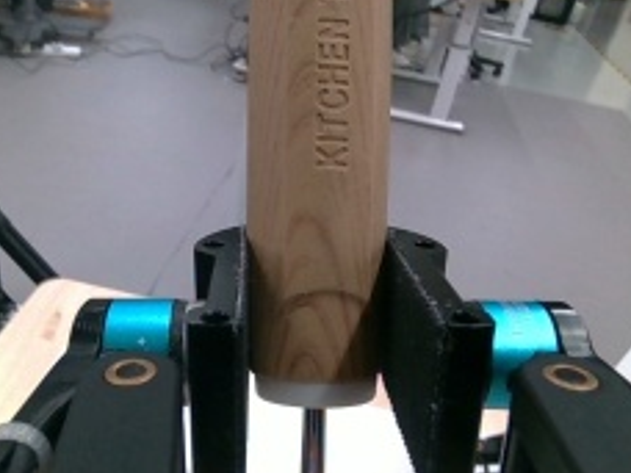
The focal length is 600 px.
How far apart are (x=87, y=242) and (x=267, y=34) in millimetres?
1695

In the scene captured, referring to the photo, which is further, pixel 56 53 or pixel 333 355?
pixel 56 53

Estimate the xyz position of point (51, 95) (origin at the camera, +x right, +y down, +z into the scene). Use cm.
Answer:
(-114.5, -61.3, 250.3)

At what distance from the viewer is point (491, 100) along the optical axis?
3.52m

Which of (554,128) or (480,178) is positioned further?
(554,128)

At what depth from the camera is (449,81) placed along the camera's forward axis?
291.7 cm

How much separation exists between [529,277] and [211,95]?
1666 mm

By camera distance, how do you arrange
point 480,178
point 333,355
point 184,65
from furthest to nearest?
point 184,65 > point 480,178 > point 333,355

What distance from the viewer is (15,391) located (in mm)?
490

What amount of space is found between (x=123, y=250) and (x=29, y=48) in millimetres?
1834

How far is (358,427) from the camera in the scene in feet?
1.72

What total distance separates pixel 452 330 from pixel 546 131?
3418mm

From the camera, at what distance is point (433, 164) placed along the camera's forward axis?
102.44 inches

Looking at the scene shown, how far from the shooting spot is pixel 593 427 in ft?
0.22

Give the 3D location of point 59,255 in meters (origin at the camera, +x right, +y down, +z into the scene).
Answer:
(-0.705, 0.053, 1.587)

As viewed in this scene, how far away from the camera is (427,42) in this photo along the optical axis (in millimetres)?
3536

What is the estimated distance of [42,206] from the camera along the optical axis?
177.2 cm

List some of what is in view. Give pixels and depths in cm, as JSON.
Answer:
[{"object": "wooden handle", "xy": [322, 128], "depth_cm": 9.5}]
